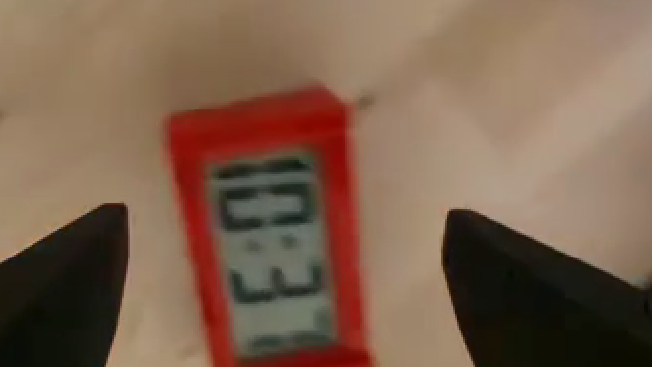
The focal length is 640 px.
### What is the distance between the grey display located at (274, 245) and the point at (327, 73), measured point to point?
3.7 cm.

### Tell me: the point at (162, 68) or the point at (574, 231), which is nearer the camera?
The point at (162, 68).

### Which is nearer to the camera, would you say: the point at (400, 101) or the point at (517, 310)?
The point at (517, 310).

### Let me check the distance from the point at (162, 68) to the point at (574, 231).
10.7 cm.

### How far does the camera sit from the grey display located at (274, 245)?
12.9 cm.

### What is the true 3D distance from the point at (459, 148) to the point at (400, 101)?
1.9 cm.

